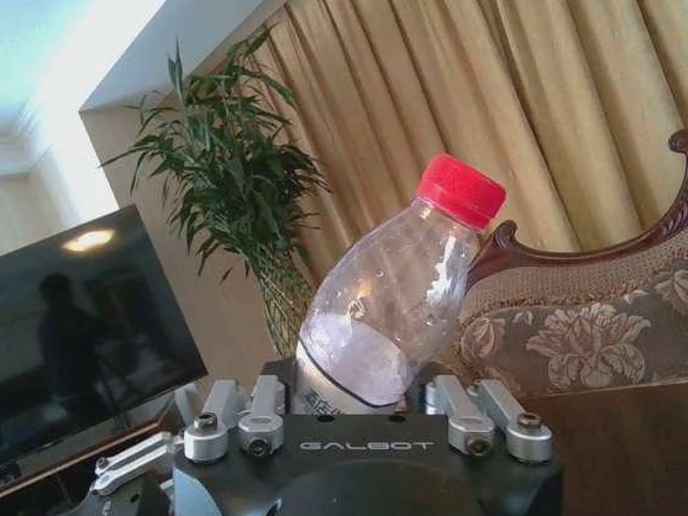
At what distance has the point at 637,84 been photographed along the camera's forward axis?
72.02 inches

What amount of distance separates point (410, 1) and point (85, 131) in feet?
5.95

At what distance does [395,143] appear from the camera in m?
2.44

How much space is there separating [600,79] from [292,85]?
151.9 centimetres

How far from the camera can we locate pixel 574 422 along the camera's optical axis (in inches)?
19.00

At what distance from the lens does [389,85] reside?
238.3 centimetres

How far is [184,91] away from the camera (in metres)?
2.12

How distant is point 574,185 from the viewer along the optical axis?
2063 mm

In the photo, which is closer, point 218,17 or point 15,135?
point 218,17

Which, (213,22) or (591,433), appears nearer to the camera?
(591,433)

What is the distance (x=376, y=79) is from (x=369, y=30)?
0.764 feet

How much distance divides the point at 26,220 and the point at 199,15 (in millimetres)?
1878

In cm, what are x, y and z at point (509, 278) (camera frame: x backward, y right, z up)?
(-170.0, 57.5, -7.1)

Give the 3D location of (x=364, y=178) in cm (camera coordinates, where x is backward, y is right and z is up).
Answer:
(-259.1, 11.1, 42.5)

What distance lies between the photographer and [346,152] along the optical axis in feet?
8.56

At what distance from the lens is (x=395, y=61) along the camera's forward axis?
233.0cm

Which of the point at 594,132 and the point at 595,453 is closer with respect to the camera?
the point at 595,453
